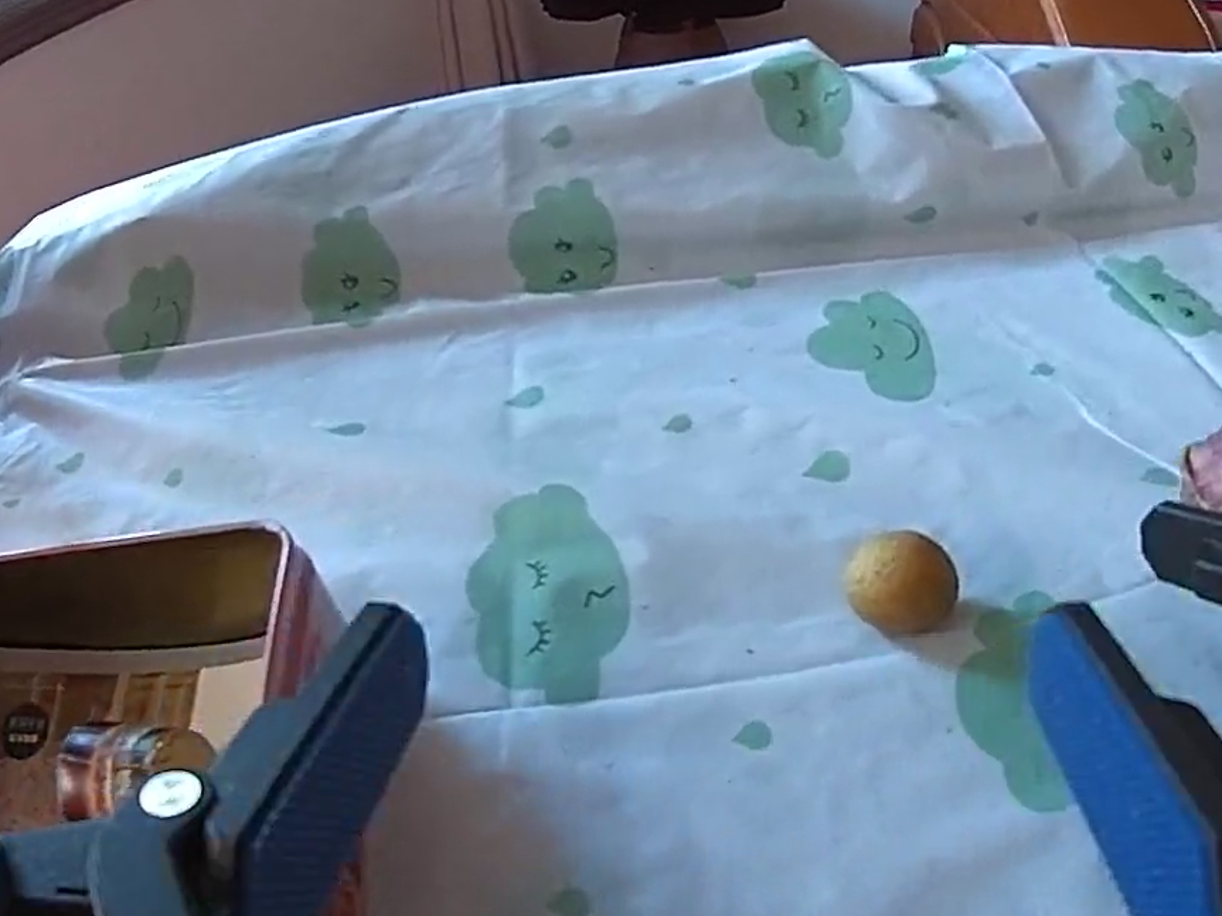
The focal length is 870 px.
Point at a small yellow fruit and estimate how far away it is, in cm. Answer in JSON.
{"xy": [902, 585], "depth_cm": 19.7}
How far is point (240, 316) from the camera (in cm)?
32.5
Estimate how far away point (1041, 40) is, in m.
1.166
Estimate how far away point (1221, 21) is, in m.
1.242
